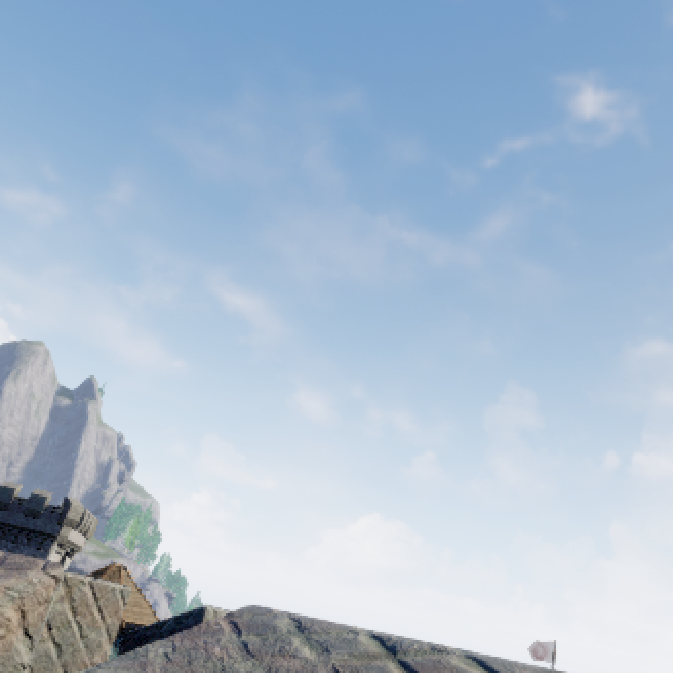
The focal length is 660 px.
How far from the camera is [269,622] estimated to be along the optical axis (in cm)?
244

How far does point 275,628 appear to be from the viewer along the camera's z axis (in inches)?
93.6

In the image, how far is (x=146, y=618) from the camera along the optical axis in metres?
31.8

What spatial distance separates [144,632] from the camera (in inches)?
325

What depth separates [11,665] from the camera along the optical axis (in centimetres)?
313

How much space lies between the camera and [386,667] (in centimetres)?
201
